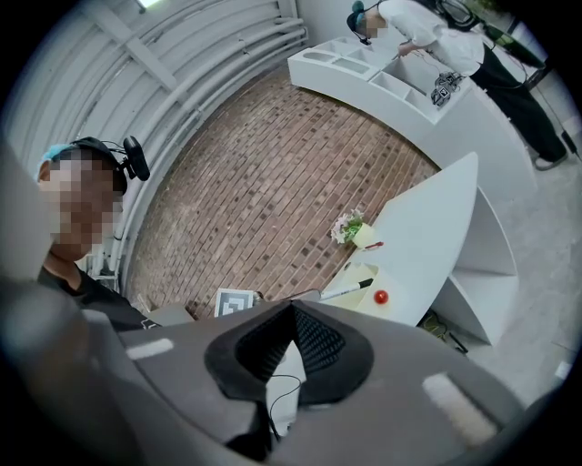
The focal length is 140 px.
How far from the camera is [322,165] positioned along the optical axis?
2.672ft

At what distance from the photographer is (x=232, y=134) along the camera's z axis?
93.1cm

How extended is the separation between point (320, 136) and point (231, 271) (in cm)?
109.6

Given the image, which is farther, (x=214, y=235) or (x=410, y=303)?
(x=214, y=235)

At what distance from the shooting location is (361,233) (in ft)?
2.014

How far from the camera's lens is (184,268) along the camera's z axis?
90.4cm

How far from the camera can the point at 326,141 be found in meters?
0.823

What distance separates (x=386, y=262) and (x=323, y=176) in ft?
2.062

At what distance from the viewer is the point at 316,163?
0.821m

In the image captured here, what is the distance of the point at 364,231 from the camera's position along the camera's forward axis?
2.008ft

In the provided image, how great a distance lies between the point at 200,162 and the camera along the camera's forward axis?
95.4 cm

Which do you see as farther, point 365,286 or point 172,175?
point 172,175

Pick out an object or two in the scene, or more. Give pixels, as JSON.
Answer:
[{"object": "pen", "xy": [347, 291]}]

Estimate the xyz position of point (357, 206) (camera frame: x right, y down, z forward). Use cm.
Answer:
(39.5, -15.4, 76.8)

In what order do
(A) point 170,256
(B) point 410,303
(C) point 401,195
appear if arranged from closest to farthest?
1. (B) point 410,303
2. (C) point 401,195
3. (A) point 170,256

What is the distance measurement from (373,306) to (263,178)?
87.4cm

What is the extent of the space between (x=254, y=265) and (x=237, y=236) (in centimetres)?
21.6

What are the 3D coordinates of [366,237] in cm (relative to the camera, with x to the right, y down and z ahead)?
(35.3, 2.5, 60.6)
